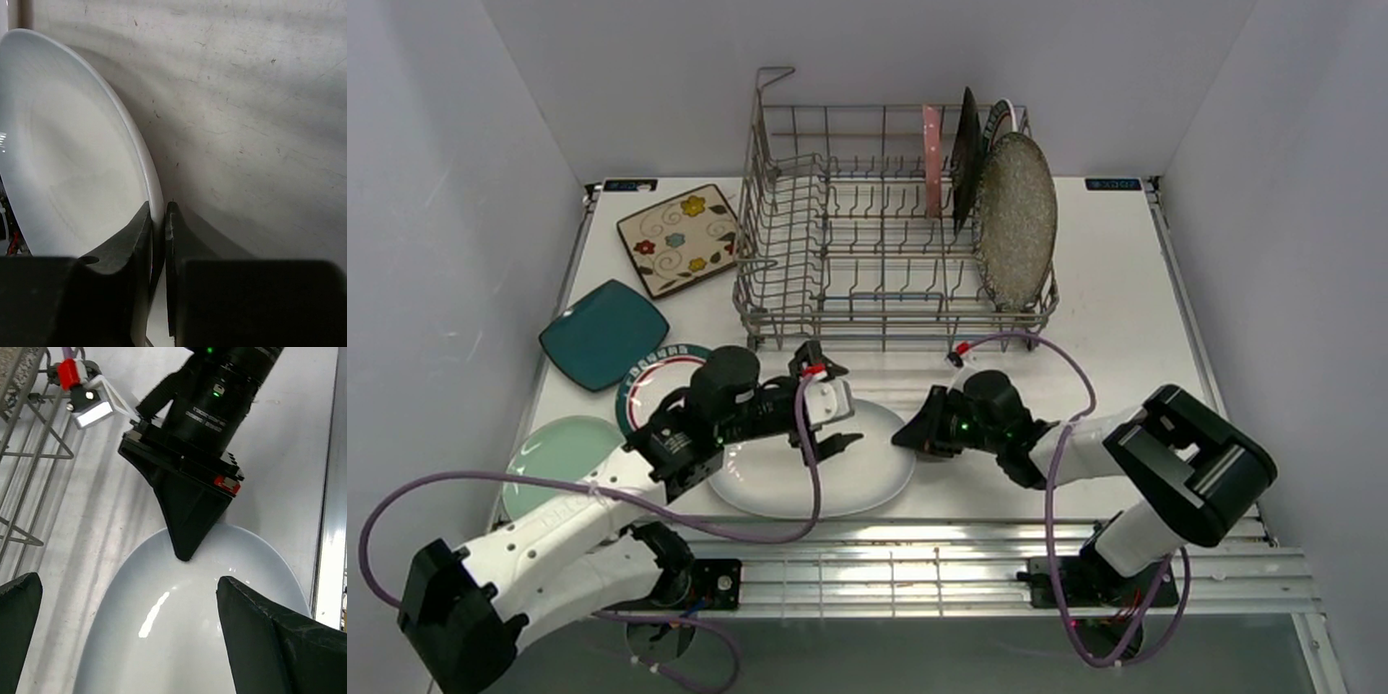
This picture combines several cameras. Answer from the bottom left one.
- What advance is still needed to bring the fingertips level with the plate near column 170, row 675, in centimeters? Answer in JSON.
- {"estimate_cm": 1.4}
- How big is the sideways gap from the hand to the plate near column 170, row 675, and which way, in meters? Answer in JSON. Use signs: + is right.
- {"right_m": 0.034}
